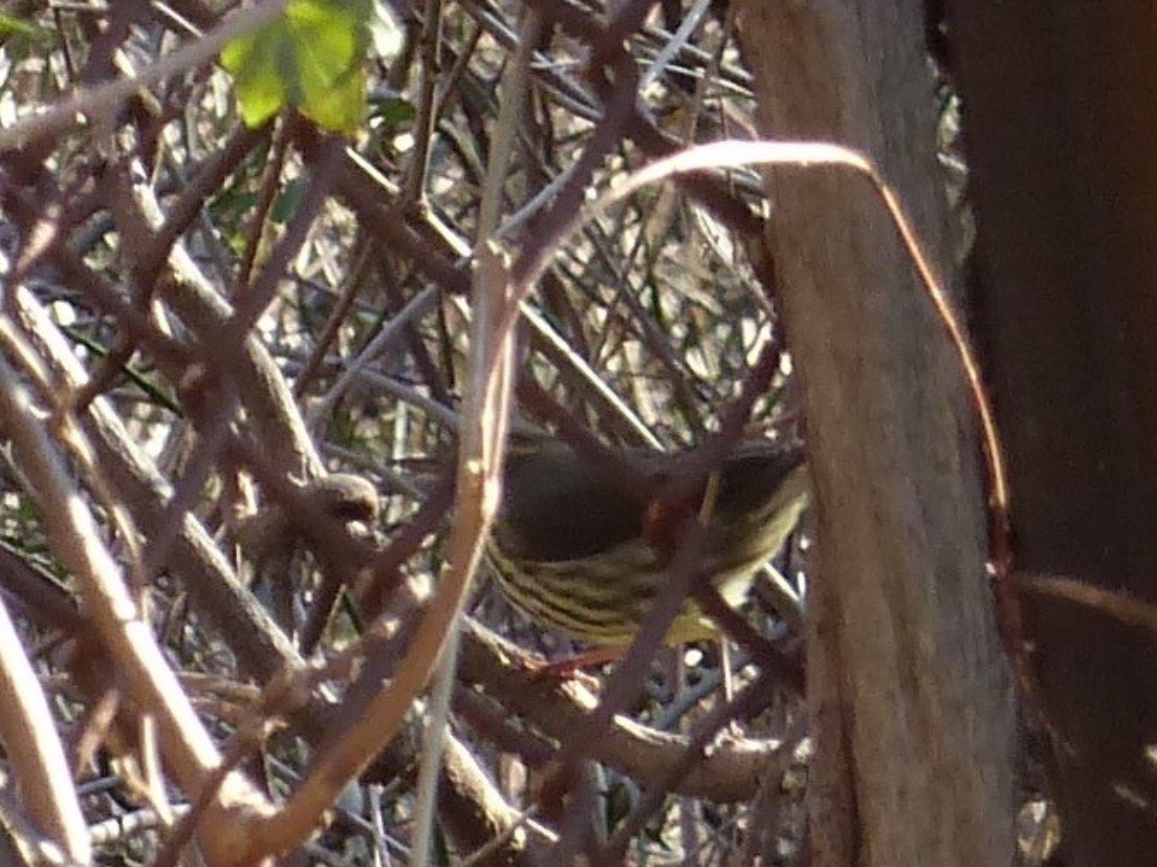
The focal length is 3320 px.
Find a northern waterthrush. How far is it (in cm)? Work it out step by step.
Pixel: (619, 534)
Endpoints: (487, 558), (805, 503)
Span in pixels = √((805 - 487)² + (558 - 503)²) = 323 px
Physical span ≈ 8.5 cm
Depth = focal length × physical span / span in pixels = 3320 × 8.5 / 323 = 87.4 cm
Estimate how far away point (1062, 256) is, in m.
0.406
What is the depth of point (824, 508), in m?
0.413
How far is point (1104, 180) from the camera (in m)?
0.403
